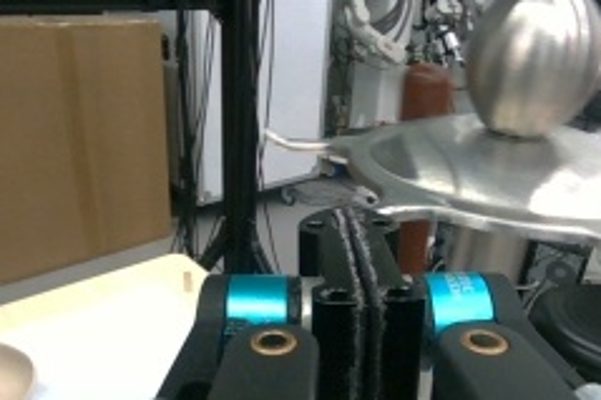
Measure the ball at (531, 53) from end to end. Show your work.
Actual size ≈ 3.3 cm
Endpoints: (487, 10), (585, 107)
Size in the image = √((585 − 487)² + (107 − 10)²) = 138 px
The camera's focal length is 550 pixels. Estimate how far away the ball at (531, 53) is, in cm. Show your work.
Depth = focal length × actual size ÷ size in the image = 550 × 3.3 ÷ 138 = 13.2 cm
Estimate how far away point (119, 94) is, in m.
2.041
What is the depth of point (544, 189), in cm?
12.2
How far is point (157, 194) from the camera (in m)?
2.299
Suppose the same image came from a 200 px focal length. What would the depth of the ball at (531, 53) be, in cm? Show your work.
Depth = focal length × actual size ÷ size in the image = 200 × 3.3 ÷ 138 = 4.8 cm
